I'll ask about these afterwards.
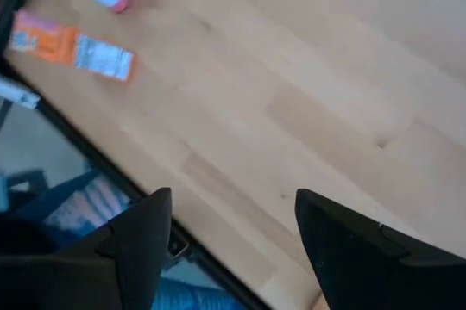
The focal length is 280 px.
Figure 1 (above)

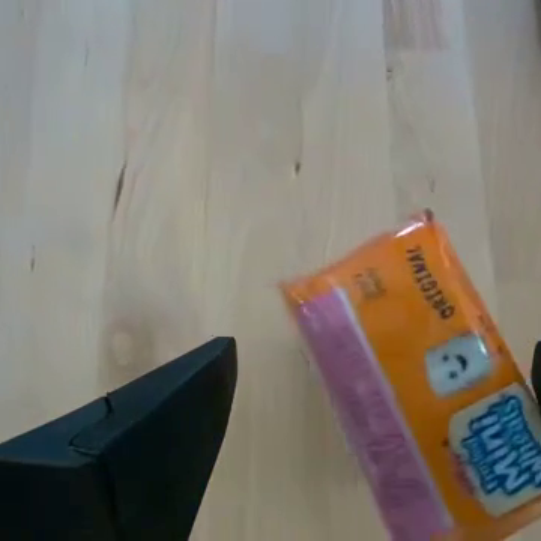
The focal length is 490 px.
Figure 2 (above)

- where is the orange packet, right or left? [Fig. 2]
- Right.
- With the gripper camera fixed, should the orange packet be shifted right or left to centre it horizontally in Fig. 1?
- Right.
